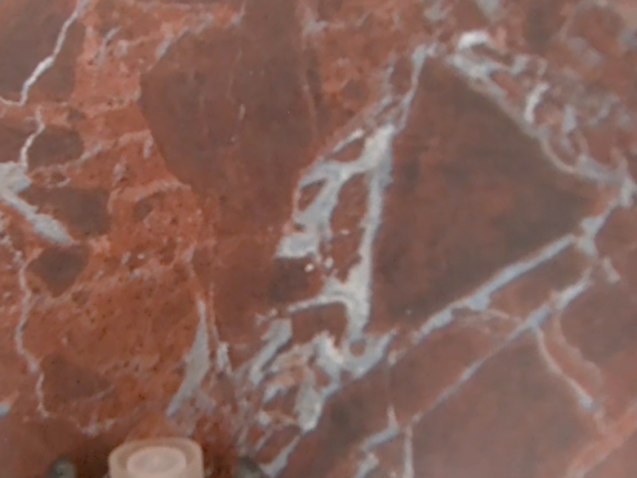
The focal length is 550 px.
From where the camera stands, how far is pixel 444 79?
11.2 centimetres

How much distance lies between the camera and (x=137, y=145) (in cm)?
9.5

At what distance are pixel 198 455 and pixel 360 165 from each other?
2.19 inches

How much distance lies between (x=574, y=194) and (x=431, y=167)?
26 mm

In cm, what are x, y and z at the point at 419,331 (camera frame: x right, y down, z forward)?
(1.6, 1.5, 11.2)

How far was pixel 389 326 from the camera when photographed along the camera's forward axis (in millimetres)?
110

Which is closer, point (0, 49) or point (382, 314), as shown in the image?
point (0, 49)

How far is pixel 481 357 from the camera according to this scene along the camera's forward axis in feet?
0.379

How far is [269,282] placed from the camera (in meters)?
0.104

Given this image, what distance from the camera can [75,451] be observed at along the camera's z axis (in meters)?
0.095

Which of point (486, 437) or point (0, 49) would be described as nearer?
point (0, 49)

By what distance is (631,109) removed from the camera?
0.400 ft

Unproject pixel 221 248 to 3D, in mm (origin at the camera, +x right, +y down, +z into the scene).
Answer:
(-18, 2, 101)

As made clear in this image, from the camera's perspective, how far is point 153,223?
0.317 ft

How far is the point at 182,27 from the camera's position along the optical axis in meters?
0.097

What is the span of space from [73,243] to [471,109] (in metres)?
0.077

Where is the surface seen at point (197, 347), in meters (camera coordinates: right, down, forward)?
(-0.022, 0.018, 0.100)

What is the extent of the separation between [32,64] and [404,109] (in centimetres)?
6.9

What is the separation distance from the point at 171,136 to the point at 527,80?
0.220 ft

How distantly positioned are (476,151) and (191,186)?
53 mm
